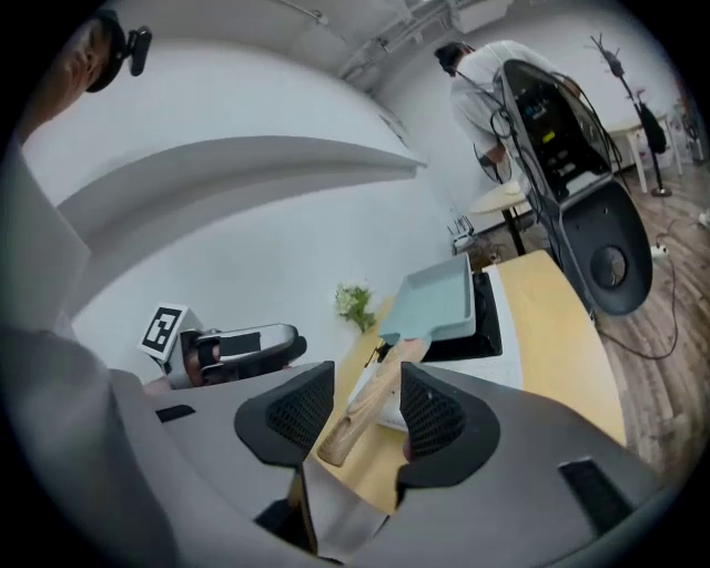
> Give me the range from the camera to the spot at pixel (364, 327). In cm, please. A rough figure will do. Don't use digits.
fifty-nine centimetres
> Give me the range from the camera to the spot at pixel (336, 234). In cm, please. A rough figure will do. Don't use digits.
sixty-six centimetres
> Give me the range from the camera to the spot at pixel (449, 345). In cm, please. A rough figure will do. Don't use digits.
twenty-two centimetres
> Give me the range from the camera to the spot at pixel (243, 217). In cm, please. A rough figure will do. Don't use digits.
forty-three centimetres
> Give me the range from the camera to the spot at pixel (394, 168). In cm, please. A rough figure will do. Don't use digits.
one hundred thirty-nine centimetres
